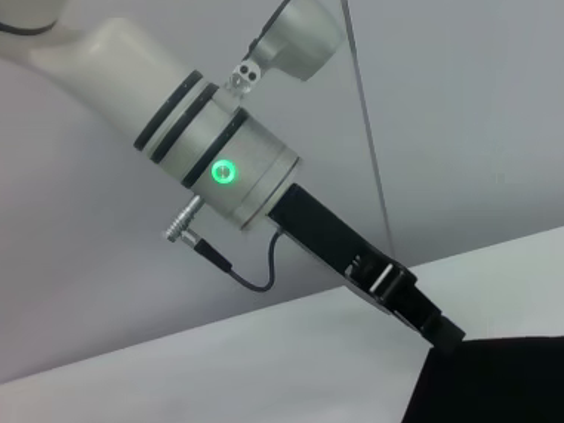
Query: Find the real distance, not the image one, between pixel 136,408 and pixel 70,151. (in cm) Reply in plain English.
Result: The distance is about 22.0 centimeters.
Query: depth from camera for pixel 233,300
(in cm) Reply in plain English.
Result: Depth: 80.6 centimeters.
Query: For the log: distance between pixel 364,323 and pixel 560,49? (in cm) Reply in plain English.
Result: It comes to 30.3 centimeters.
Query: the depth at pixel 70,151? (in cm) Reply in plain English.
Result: Pixel 70,151 sits about 73.7 centimeters away.
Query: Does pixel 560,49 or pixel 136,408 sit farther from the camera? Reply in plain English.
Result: Pixel 560,49 lies farther out.
